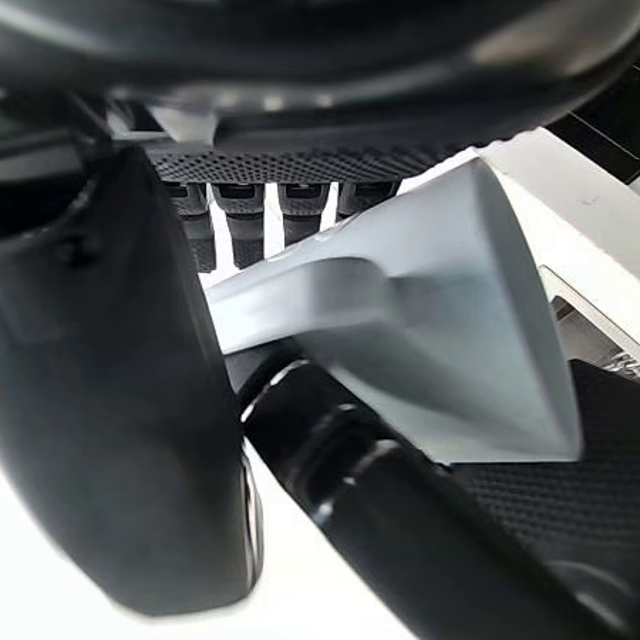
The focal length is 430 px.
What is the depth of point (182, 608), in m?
0.076
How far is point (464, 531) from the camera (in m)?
0.066
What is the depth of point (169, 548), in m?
0.069
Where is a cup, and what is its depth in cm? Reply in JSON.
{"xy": [428, 332], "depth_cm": 8.2}
